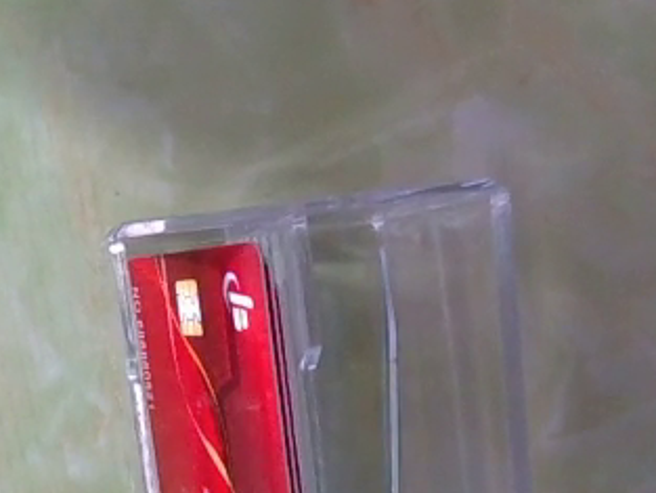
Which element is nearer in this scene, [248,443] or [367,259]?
[248,443]

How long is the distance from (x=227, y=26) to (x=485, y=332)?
90 mm

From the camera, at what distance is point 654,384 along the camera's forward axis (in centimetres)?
18.4

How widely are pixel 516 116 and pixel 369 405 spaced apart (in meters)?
0.07

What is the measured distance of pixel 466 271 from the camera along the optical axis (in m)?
0.18

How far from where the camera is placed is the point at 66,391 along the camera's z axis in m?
0.19

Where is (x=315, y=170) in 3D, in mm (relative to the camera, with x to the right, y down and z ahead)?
(-3, -17, 189)

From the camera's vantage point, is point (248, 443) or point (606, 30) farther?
point (606, 30)

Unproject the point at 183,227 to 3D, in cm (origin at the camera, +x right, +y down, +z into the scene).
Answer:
(-3.3, -0.4, 19.0)

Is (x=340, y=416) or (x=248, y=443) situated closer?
(x=248, y=443)

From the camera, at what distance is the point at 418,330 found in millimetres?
181

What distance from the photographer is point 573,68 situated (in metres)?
0.18

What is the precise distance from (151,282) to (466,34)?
90 mm

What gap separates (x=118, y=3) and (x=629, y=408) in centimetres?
14.9

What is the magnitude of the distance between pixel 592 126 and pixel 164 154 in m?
0.10

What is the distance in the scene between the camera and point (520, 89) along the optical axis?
7.32 inches

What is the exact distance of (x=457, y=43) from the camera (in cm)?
18.7

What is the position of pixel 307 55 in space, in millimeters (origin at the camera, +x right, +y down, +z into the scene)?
(-4, -42, 189)

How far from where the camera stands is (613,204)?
0.18 m

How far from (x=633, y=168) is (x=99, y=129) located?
122 mm

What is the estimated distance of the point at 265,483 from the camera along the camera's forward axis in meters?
0.14
